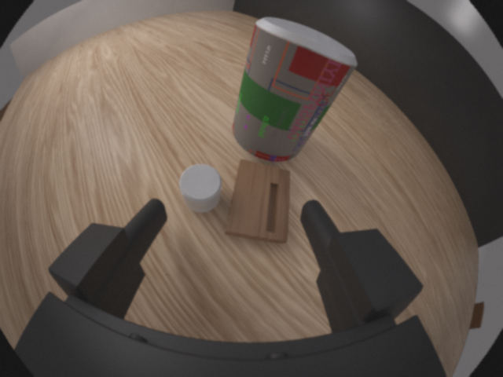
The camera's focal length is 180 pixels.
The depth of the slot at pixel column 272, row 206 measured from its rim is 0.5 centimetres.
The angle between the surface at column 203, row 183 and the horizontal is 0°.
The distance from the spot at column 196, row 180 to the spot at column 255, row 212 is 4.7 centimetres.
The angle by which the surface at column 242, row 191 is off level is 0°.
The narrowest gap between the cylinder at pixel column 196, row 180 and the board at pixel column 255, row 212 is 0.9 centimetres.
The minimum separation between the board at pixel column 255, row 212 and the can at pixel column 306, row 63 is 0.8 centimetres.
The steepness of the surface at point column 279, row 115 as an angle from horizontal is 90°.
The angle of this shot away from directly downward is 30°.
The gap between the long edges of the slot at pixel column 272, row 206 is 0.7 centimetres.
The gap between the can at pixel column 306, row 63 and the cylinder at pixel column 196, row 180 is 4.1 centimetres.
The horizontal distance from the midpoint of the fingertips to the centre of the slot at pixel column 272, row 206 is 3.5 centimetres.
